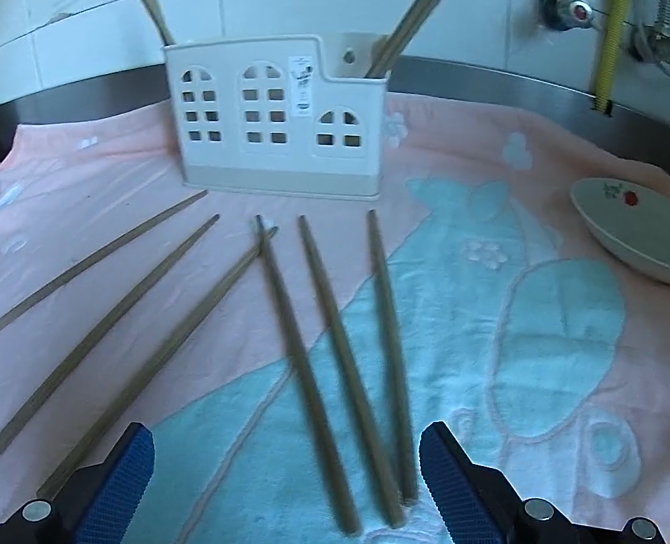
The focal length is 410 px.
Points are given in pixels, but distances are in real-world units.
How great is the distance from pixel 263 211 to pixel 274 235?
0.138 ft

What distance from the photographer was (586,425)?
16.7 cm

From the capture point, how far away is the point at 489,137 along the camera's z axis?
0.417 meters

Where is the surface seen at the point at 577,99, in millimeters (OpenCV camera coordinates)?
(277, -201, 376)

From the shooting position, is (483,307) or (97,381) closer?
(97,381)

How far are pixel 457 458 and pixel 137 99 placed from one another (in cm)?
54.5

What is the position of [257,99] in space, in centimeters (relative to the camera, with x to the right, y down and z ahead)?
(-6.0, -14.4, 31.4)

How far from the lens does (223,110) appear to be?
0.325 m

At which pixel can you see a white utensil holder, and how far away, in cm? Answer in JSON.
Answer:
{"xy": [277, 127], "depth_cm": 32.6}

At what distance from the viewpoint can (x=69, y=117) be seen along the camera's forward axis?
1.599ft

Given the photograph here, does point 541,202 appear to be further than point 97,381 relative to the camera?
Yes

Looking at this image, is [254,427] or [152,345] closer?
[254,427]

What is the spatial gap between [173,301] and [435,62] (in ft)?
1.184

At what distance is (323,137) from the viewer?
32.7 centimetres

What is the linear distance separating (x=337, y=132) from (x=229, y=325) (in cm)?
18.8

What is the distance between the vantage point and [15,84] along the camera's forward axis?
18.86 inches

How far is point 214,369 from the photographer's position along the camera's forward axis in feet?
0.638

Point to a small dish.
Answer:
(651, 241)

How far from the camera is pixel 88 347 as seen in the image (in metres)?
0.200
